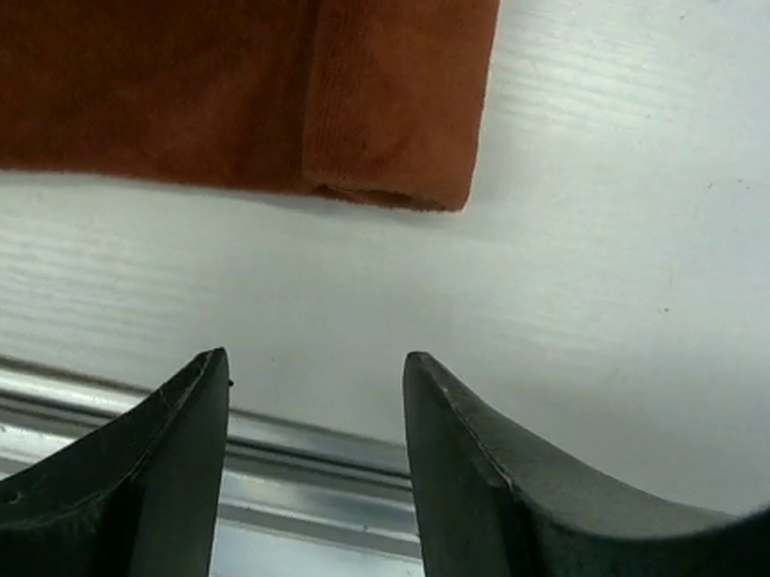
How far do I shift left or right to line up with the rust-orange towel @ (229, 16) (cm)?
Best guess: 2.6 centimeters left.
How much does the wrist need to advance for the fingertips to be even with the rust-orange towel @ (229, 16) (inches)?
4.3 inches or so.
